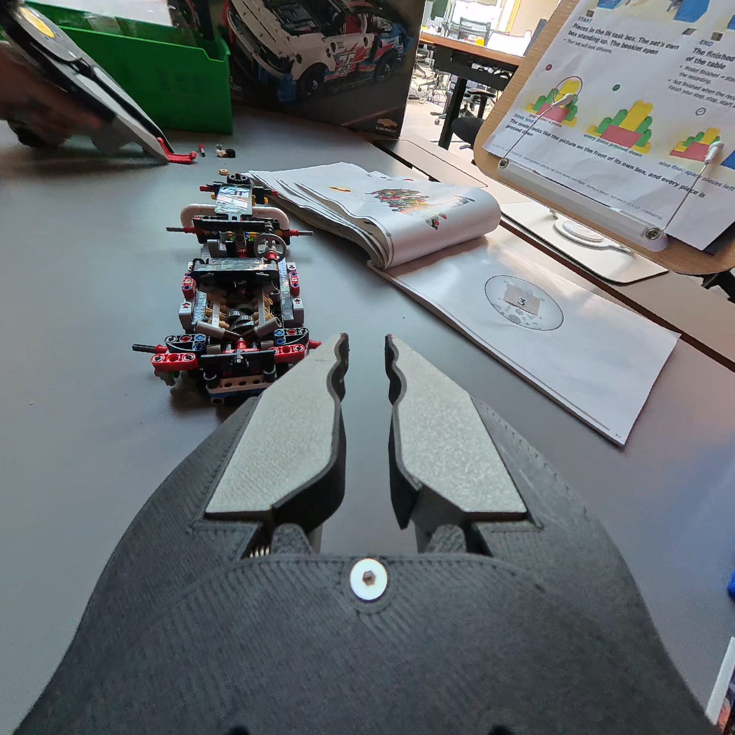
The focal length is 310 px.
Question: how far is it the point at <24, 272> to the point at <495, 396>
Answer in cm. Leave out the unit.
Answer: 38.2

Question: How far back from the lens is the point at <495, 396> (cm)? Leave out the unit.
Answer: 23.6

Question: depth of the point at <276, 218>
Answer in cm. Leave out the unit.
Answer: 25.0

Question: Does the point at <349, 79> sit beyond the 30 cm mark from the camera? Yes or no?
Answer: yes

